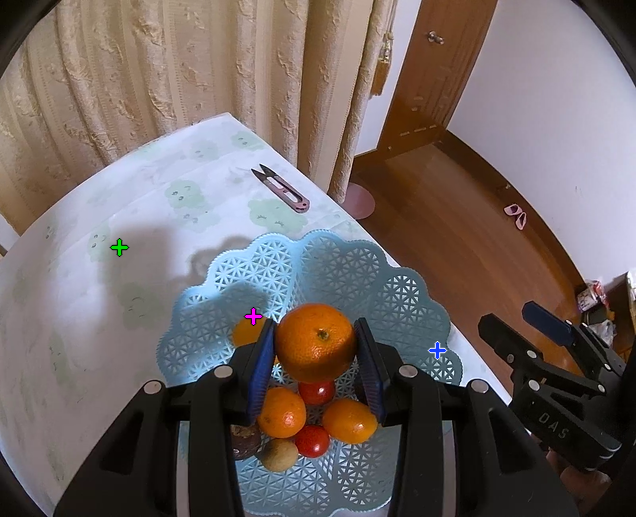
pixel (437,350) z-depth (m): 0.164
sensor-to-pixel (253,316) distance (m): 0.177
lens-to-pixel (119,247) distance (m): 0.220
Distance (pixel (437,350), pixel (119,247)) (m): 0.343
